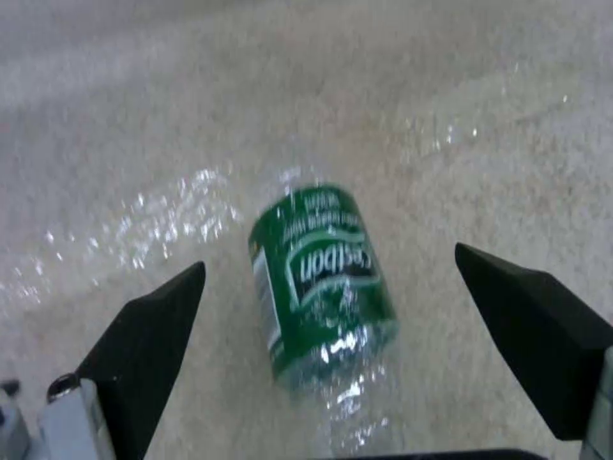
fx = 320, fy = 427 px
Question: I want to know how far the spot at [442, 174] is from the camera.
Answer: 0.227m

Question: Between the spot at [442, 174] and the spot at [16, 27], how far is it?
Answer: 0.388m

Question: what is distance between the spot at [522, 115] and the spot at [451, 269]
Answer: 0.135m

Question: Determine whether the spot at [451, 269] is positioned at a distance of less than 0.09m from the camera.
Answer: nope

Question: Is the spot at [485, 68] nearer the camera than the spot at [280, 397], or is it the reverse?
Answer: the spot at [280, 397]

